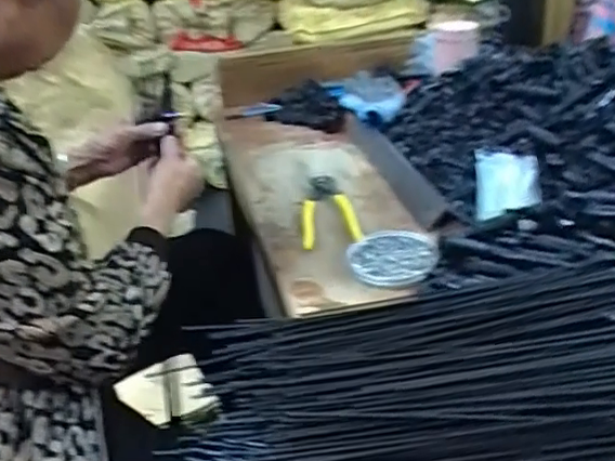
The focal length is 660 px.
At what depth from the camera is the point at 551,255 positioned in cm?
60.5

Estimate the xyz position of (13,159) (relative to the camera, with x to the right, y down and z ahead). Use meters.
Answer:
(-0.248, -0.060, 0.556)

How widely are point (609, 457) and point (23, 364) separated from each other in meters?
0.501

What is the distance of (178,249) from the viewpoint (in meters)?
1.014

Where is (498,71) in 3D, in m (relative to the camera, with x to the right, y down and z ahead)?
(0.259, -0.215, 0.894)

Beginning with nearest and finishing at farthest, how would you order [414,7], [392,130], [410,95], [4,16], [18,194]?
[18,194] → [4,16] → [392,130] → [410,95] → [414,7]

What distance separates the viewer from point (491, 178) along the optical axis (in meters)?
0.751

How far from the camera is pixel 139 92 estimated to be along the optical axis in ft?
7.100

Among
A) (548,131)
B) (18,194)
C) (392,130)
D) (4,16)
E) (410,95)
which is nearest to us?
(18,194)

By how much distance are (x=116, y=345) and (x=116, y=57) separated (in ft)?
5.332

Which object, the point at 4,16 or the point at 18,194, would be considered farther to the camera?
the point at 4,16

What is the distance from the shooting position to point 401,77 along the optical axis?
1.119 meters

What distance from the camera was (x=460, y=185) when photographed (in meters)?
0.754

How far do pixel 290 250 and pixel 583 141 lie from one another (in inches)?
13.75

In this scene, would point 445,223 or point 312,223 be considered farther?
point 312,223

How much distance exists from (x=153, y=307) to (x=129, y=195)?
0.255 meters

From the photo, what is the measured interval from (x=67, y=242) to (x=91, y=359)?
0.401 feet

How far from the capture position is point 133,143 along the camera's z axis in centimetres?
91.1

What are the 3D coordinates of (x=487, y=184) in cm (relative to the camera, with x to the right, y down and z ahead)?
(20.6, -5.3, 75.3)

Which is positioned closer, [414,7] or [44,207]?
[44,207]

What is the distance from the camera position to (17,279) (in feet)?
1.869

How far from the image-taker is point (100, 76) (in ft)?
6.848

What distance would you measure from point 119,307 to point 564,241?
43.5cm
